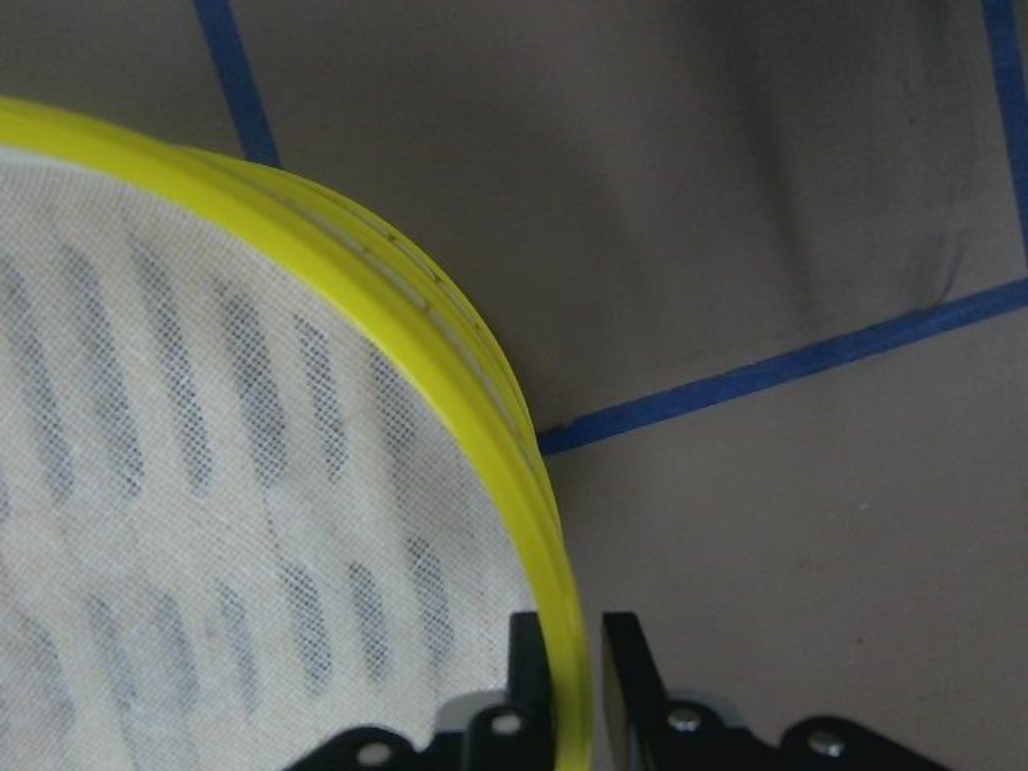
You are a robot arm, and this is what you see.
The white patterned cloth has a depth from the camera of 6.1 inches.
